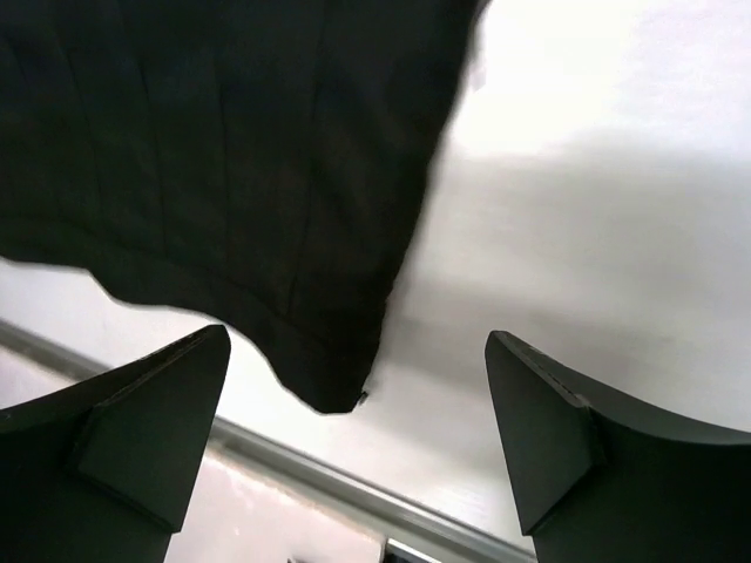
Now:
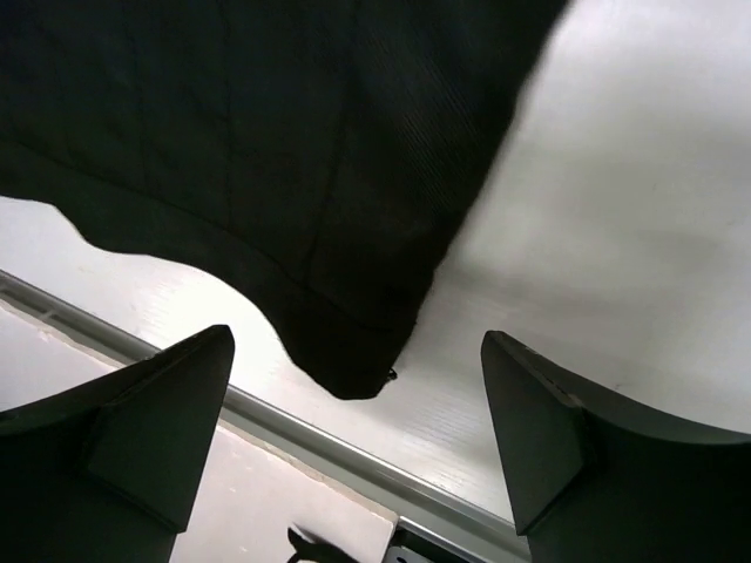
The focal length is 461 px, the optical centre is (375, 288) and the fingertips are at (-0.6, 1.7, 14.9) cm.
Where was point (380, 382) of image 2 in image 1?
[355, 398]
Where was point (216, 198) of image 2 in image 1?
[219, 257]
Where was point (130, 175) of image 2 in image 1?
[152, 243]
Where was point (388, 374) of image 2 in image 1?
[361, 393]
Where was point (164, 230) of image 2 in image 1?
[179, 285]
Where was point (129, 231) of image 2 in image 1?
[150, 288]
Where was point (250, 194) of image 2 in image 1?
[246, 251]
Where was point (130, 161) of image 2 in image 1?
[152, 232]
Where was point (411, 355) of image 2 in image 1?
[382, 379]
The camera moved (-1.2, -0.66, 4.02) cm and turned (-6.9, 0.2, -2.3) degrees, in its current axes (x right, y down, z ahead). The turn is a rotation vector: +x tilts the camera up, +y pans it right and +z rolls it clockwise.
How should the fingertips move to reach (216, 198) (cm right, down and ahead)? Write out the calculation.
In image 1: (219, 257)
Lens distortion: small
Without the rotation = (219, 257) rotated by (6.9, -0.2, 2.3) degrees = (217, 194)
Shift in y = 194 - 198 = -4 px, too small to triangulate
Depth by eye ≈ 17.8 cm
Right of the camera = (x - centre x) · depth / focal length = (216 - 375) · 17.8 / 461 = -6.1 cm
Down from the camera = (y - centre y) · depth / focal length = (198 - 288) · 17.8 / 461 = -3.5 cm
From the fingertips = (right, down, depth) - fingertips = (-6.1, -3.5, 17.8) - (-0.6, 1.7, 14.9) = (-5.5, -5.2, 2.9) cm
Between the fingers? no
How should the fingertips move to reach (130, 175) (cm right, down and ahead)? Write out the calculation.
In image 1: (152, 243)
Lens distortion: small
Without the rotation = (152, 243) rotated by (6.9, -0.2, 2.3) degrees = (149, 177)
Shift in x = 149 - 130 = 19 px
Pixels from centre = 149 - 375 = -226 px
Depth = (focal length · move right - pixels from centre · move ahead) / shift = (461 · (-1.2) - (-226) · 4.02) / 19 = (-553.2 - (-908.52)) / 19 = 355.32 / 19 = 18.7 cm
Right of the camera ≈ -10.1 cm
Down from the camera ≈ -4.6 cm
From the fingertips = (right, down, depth) - fingertips = (-10.1, -4.6, 18.7) - (-0.6, 1.7, 14.9) = (-9.5, -6.3, 3.8) cm
Between the fingers? no
